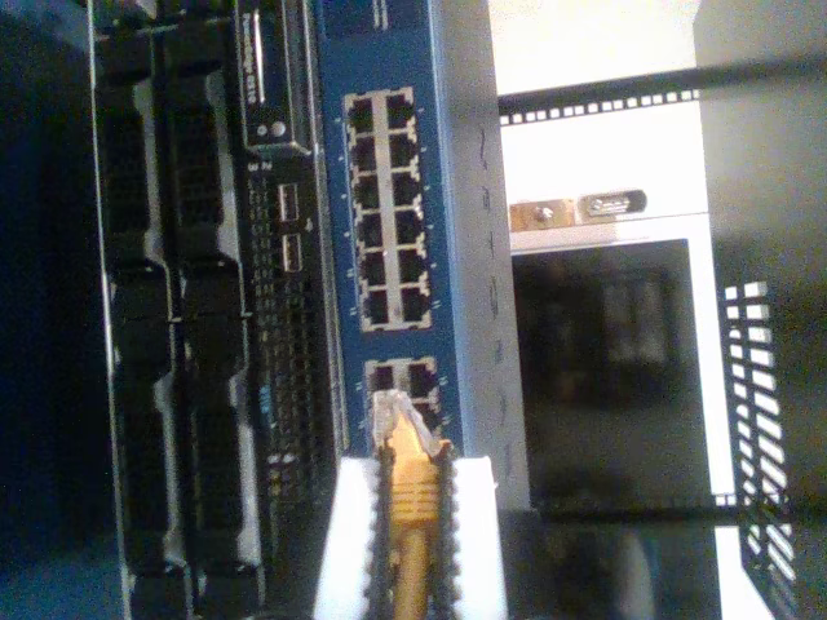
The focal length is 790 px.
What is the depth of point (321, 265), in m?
0.285
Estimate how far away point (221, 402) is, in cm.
28.6
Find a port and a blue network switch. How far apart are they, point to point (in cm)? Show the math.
Port: pixel (291, 242), depth ≈ 28.6 cm
Blue network switch: pixel (406, 65), depth ≈ 28.2 cm
Difference across the image ≈ 7.6 cm
Depth difference = 28.6 - 28.2 = 0.4 cm
Straight-line distance = √(difference across the image² + depth difference²) = √(7.6² + 0.4²) = 7.6 cm
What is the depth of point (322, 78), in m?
0.288
